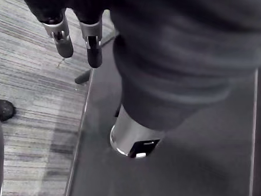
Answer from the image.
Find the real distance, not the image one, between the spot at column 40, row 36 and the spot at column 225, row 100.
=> I'd say 597 millimetres.
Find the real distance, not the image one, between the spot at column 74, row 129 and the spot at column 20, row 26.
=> I'd say 389 millimetres.
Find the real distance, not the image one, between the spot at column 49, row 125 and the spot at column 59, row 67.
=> I'd say 199 millimetres.
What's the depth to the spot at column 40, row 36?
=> Close to 570 millimetres.
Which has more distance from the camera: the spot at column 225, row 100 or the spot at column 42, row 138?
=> That would be the spot at column 42, row 138.
